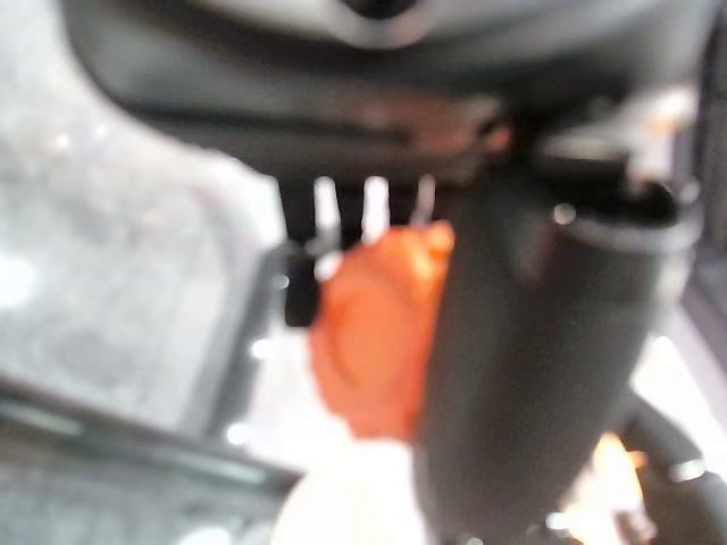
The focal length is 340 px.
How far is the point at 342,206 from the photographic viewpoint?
133 millimetres

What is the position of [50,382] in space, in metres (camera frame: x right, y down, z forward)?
(-0.413, 0.121, 0.429)

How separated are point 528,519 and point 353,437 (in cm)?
7.2

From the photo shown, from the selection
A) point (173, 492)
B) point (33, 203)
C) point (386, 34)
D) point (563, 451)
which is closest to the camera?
point (386, 34)

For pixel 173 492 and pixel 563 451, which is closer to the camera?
pixel 563 451

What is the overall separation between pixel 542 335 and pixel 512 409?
0.62 inches

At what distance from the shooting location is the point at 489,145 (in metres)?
0.057

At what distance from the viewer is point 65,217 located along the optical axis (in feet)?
1.614

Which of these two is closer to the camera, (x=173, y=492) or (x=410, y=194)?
(x=410, y=194)

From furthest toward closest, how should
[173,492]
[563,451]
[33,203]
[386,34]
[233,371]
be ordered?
[233,371] → [33,203] → [173,492] → [563,451] → [386,34]

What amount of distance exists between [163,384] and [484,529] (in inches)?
24.08

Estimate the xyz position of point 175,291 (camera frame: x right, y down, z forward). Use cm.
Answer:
(-36.3, 0.9, 61.3)

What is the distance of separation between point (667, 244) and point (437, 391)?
0.046 metres

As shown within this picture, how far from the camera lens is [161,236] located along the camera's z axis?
0.620 meters

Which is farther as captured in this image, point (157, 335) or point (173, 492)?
point (157, 335)

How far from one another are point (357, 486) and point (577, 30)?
0.462 m

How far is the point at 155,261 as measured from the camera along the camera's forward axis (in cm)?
59.6

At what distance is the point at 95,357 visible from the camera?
0.480 m

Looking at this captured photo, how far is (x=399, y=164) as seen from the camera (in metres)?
0.068

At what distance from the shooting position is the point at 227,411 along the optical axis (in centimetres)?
63.6

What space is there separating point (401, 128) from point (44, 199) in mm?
639

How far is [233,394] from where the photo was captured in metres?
0.657

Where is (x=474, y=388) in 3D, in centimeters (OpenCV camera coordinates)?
(1.7, 1.9, 6.3)
